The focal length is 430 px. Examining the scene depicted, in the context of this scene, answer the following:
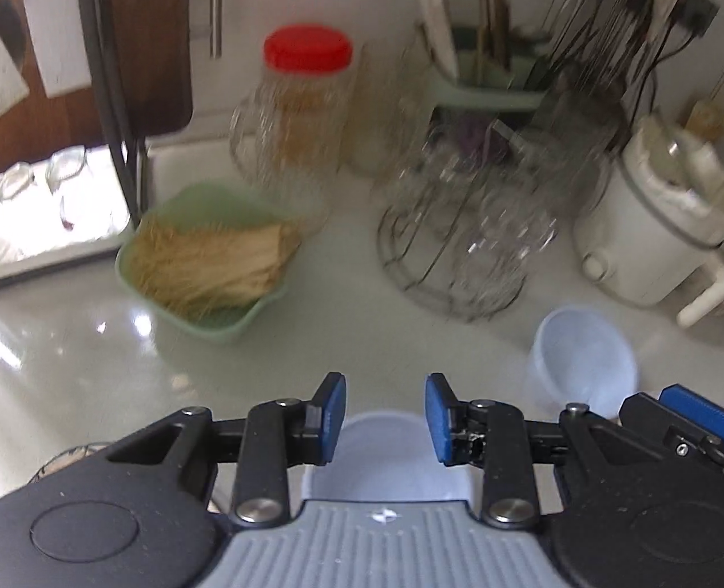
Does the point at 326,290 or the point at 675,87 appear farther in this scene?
the point at 675,87

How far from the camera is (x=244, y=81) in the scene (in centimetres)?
44.4

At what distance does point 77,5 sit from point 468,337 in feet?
1.445

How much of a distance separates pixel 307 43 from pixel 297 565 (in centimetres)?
43.5

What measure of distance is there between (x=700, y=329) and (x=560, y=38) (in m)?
0.451

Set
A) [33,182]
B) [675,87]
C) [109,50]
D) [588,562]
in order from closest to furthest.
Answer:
[588,562], [109,50], [33,182], [675,87]

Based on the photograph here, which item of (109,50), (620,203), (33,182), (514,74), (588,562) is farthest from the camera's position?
(514,74)

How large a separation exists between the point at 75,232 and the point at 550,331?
0.495m

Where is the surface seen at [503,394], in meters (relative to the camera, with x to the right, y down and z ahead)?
(0.132, 0.095, 0.381)

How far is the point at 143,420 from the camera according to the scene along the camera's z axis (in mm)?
316

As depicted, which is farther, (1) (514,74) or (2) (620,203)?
(1) (514,74)

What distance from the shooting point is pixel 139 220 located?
36.2 cm

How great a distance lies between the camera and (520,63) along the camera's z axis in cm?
46.7

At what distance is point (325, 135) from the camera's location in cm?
37.0

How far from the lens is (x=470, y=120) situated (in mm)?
379

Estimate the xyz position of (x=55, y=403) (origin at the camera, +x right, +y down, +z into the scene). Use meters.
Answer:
(-0.276, 0.099, 0.303)

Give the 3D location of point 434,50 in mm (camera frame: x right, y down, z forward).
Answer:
(75, -260, 402)

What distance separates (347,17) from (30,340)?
479 mm

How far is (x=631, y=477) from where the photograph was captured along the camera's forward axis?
0.061m

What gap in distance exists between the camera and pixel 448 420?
0.107m

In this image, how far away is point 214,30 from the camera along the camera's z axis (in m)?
0.340

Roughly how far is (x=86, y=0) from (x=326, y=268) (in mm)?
329

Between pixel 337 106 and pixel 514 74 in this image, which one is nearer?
pixel 337 106
